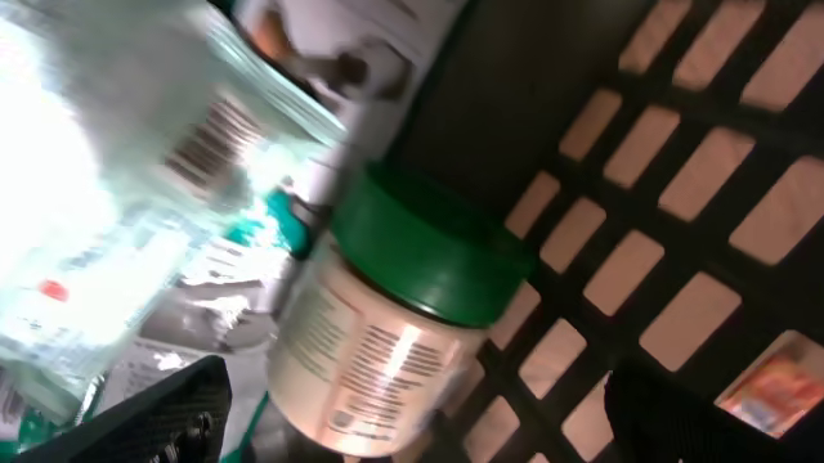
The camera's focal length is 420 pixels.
distance camera the green-lidded jar
A rough figure will do. Write numbers in words.
Answer: Twelve centimetres
